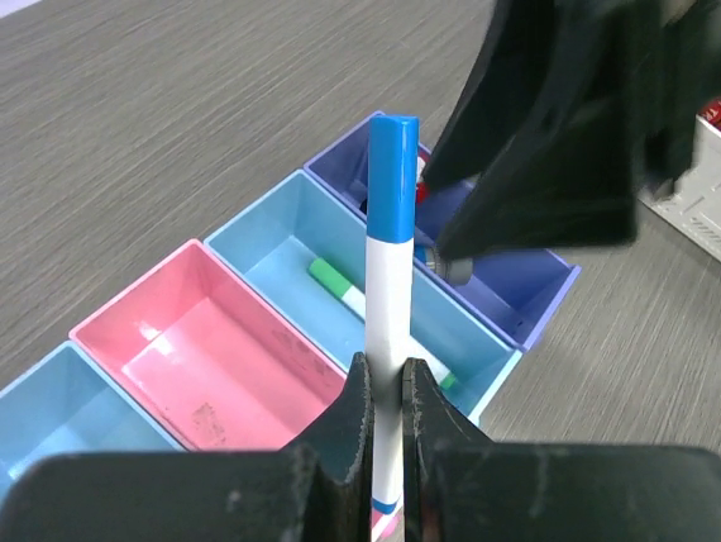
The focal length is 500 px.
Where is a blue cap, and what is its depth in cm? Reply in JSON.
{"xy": [395, 133], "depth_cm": 11.6}
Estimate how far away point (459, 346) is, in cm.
30.6
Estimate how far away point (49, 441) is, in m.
0.262
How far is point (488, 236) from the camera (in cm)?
19.9
